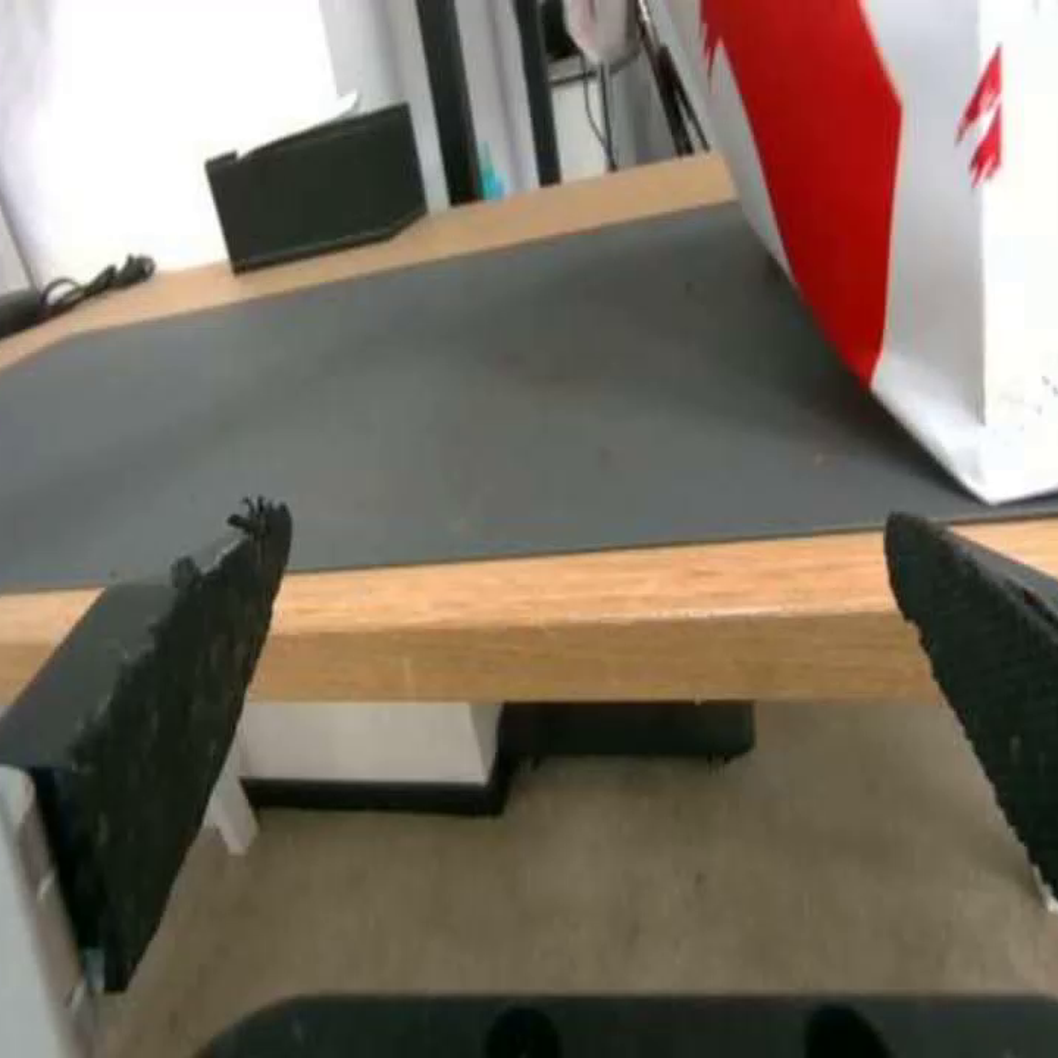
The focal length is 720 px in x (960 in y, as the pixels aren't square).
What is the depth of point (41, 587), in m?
0.320
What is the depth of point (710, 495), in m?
0.262
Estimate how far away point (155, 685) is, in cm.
8.6
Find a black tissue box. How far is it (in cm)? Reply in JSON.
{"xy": [337, 185], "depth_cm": 75.8}
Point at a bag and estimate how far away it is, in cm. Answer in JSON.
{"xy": [988, 185], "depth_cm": 20.3}
